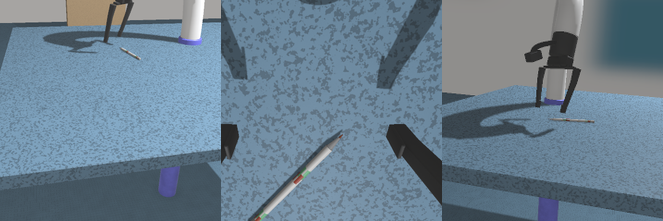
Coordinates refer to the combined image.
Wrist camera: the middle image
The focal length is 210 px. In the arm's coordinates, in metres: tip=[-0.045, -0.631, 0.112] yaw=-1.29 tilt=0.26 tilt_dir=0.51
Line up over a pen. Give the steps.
Pen: at (296, 180)
Where the gripper would land: (313, 112)
Offset right in the image ≈ -0.013 m
Offset up in the image ≈ -0.065 m
Image right, in the arm's axes = (cos(yaw), sin(yaw)) = (cos(-1.29), sin(-1.29)) = (0.277, -0.961)
Image up, in the arm's axes = (-sin(yaw), cos(yaw)) = (0.961, 0.277)
Move = offset right × image right + offset up × image up = -0.013 × (0.277, -0.961) + (-0.065) × (0.961, 0.277) = (-0.066, -0.006) m
Target = tip + move = (-0.045, -0.631) + (-0.066, -0.006) = (-0.111, -0.637) m
Distance to move = √((-0.066)² + (-0.006)²) = 0.066 m
Lined up already (within 0.02 m)? 0.066 ≥ 0.02, so no
